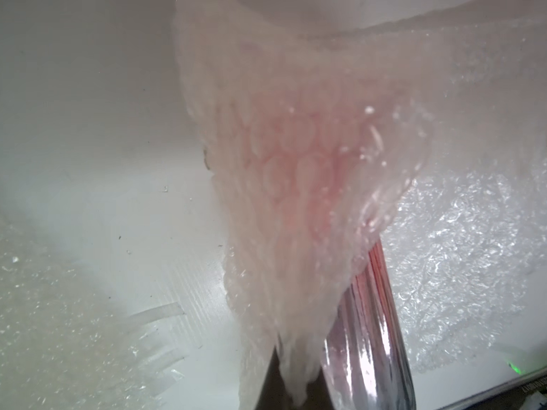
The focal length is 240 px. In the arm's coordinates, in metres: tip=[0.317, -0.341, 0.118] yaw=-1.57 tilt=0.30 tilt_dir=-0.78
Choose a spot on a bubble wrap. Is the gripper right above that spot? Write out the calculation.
Bubble wrap: at (484, 115)
Where the gripper would land: (268, 244)
Error right in the picture: about 0.180 m
Error up in the picture: about 0.095 m
Picture right, in the arm's axes = (cos(yaw), sin(yaw)) = (cos(-1.57), sin(-1.57)) = (0.001, -1.000)
Picture up, in the arm's axes = (-sin(yaw), cos(yaw)) = (1.000, 0.001)
Move = error right * picture right + error up * picture up = 0.180 * (0.001, -1.000) + 0.095 * (1.000, 0.001) = (0.095, -0.180) m
Target = tip + move = (0.317, -0.341) + (0.095, -0.180) = (0.412, -0.521) m
Distance to move = sqrt(0.095^2 + (-0.180)^2) = 0.204 m
Lined up (within 0.02 m)? 0.204 >= 0.02, so no
